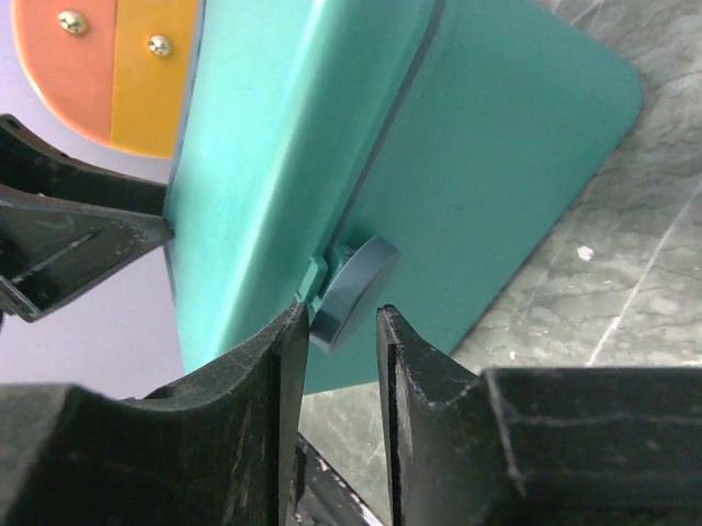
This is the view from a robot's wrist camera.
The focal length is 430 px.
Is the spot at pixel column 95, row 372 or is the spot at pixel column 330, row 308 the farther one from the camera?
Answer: The spot at pixel column 95, row 372
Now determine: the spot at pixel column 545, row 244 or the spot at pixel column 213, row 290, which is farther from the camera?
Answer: The spot at pixel column 545, row 244
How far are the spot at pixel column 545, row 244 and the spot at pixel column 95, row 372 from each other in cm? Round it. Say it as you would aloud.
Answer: Seventy centimetres
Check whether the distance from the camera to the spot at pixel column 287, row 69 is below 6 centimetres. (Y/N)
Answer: N
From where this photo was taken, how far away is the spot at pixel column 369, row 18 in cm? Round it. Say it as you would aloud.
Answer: Ten centimetres
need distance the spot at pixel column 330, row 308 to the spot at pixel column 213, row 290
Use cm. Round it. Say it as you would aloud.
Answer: Six centimetres
